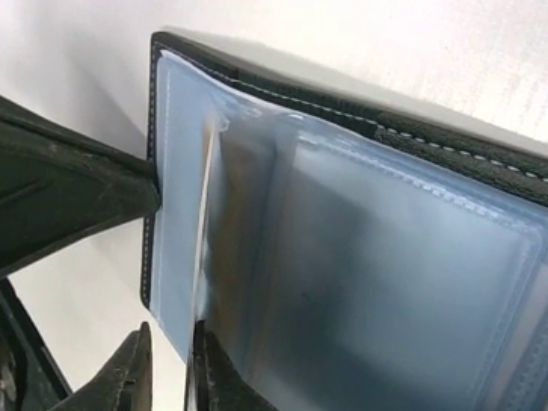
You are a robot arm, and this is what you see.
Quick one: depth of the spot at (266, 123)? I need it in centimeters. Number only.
15.2
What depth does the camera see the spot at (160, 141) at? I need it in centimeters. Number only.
19.8
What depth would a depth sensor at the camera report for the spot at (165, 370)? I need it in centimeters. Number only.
23.4
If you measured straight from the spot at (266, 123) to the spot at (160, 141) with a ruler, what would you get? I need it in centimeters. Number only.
5.8
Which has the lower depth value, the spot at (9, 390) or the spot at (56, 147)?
spot at (56, 147)
